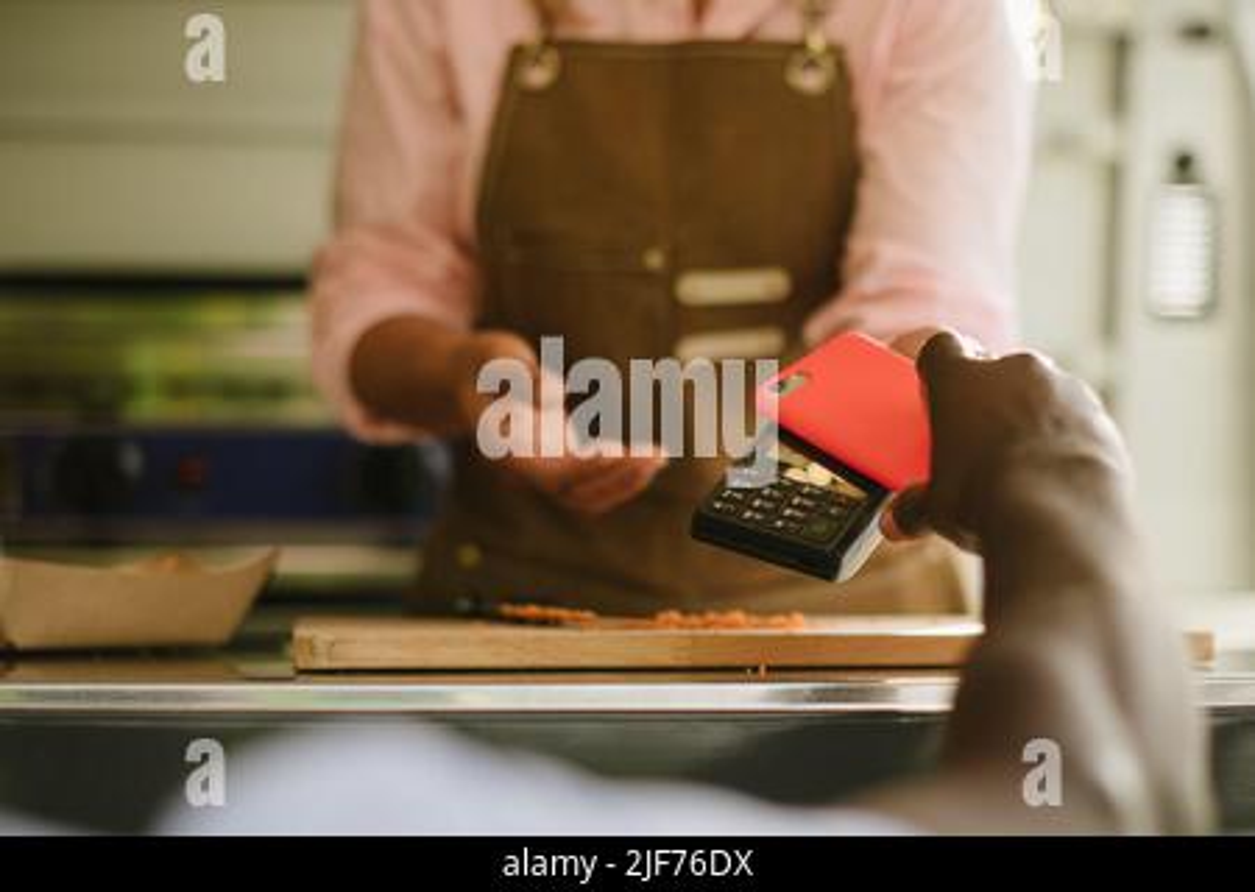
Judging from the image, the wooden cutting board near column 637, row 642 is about sixty-one centimetres long.
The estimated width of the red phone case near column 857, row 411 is eight centimetres.
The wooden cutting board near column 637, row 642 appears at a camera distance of one hundred eighty-five centimetres.
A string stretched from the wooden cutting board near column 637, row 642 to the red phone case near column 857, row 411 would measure twenty-four centimetres.
